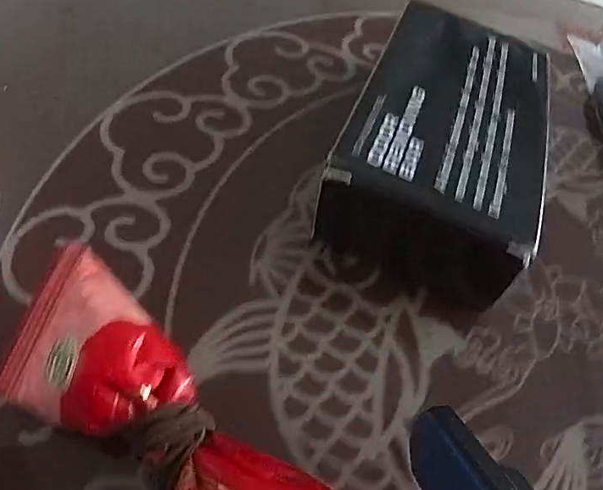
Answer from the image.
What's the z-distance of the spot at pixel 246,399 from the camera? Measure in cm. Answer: Looks like 12.4 centimetres.
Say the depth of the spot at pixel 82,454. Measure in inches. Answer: Looks like 4.3 inches.
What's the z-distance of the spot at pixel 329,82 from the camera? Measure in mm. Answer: It's roughly 195 millimetres from the lens.
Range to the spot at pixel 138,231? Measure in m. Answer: Depth: 0.146 metres.
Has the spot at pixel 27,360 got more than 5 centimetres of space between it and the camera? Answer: Yes
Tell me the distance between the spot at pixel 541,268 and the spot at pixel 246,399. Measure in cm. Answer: I get 10.4 centimetres.
